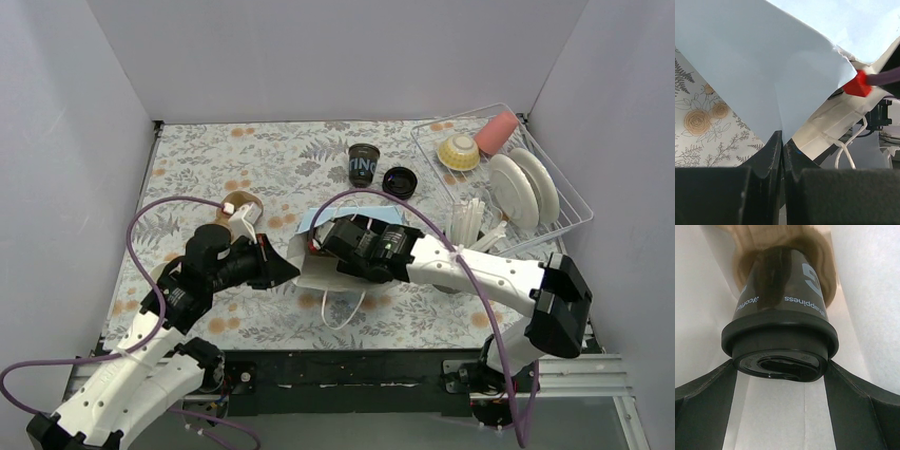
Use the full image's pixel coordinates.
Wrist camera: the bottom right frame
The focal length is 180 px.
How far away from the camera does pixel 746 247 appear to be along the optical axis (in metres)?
0.192

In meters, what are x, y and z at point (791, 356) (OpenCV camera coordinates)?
(0.002, 0.012, 0.117)

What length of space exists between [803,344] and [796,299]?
3.4 centimetres

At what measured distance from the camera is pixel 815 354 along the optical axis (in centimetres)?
11.2

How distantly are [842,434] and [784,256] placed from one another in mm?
141

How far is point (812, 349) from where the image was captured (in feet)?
0.367

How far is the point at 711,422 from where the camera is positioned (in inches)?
3.66

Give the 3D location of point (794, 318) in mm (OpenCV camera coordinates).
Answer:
(4, -11, 108)

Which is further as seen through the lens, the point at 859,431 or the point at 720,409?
the point at 720,409

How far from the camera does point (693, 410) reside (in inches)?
2.89

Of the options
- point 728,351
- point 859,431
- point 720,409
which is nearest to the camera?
point 859,431

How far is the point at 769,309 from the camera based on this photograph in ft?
0.386

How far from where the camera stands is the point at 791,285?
0.134 meters

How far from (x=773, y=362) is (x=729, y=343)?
0.035 metres

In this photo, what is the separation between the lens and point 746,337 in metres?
0.116

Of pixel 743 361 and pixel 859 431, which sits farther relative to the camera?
pixel 743 361

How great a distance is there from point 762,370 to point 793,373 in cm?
2.5

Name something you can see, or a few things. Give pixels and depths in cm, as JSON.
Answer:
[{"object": "lidded cup", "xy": [781, 286], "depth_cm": 13.2}]
